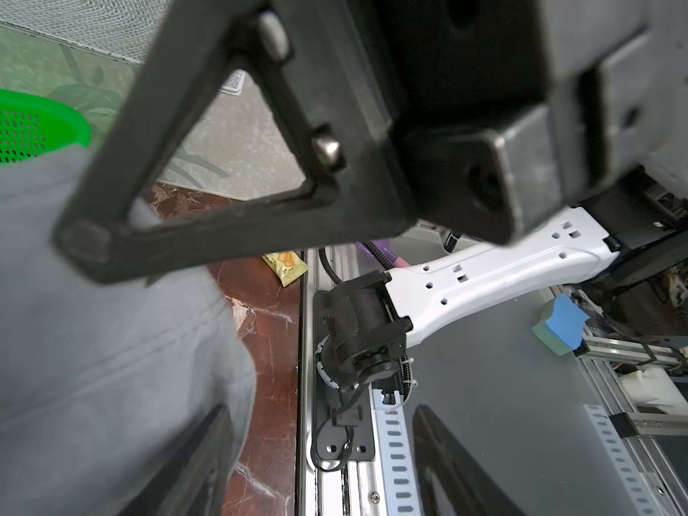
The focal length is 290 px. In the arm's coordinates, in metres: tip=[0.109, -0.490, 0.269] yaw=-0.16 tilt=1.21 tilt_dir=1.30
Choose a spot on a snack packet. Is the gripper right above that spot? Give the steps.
Snack packet: pixel (287, 273)
Spot straight below the gripper: (247, 498)
Offset right in the picture ≈ 0.015 m
Offset up in the picture ≈ 0.248 m
Picture right, in the arm's axes = (cos(yaw), sin(yaw)) = (cos(-0.16), sin(-0.16)) = (0.987, -0.159)
Picture up, in the arm's axes = (-sin(yaw), cos(yaw)) = (0.159, 0.987)
Move = offset right * picture right + offset up * picture up = 0.015 * (0.987, -0.159) + 0.248 * (0.159, 0.987) = (0.054, 0.242) m
Goal = tip + move = (0.109, -0.490) + (0.054, 0.242) = (0.163, -0.248) m
Length of the move = sqrt(0.054^2 + 0.242^2) = 0.248 m
Lined up (within 0.02 m)? 0.248 >= 0.02, so no
